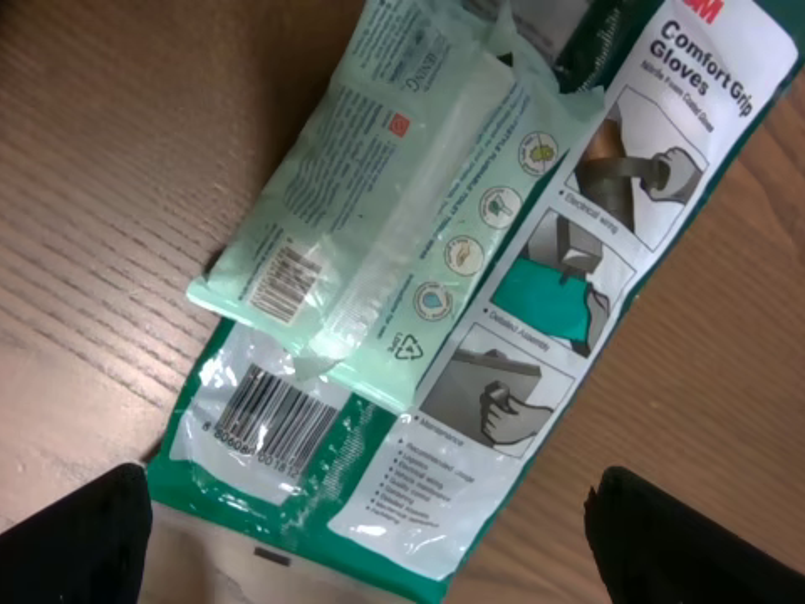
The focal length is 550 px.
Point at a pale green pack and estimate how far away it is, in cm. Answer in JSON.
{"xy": [438, 131], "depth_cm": 15.5}
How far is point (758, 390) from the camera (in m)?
0.240
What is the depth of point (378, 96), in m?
0.153
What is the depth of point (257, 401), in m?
0.196
